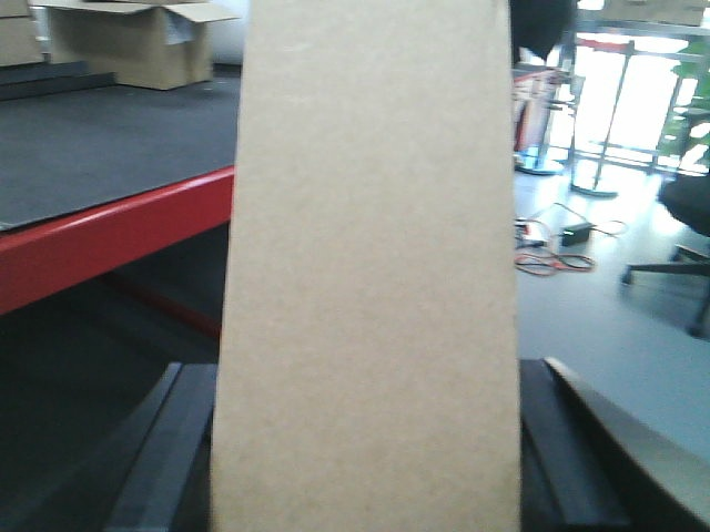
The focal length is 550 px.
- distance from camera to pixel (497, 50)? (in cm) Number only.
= 9.0
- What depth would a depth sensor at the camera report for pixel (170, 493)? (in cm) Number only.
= 7.1
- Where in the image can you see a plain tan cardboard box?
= (371, 267)
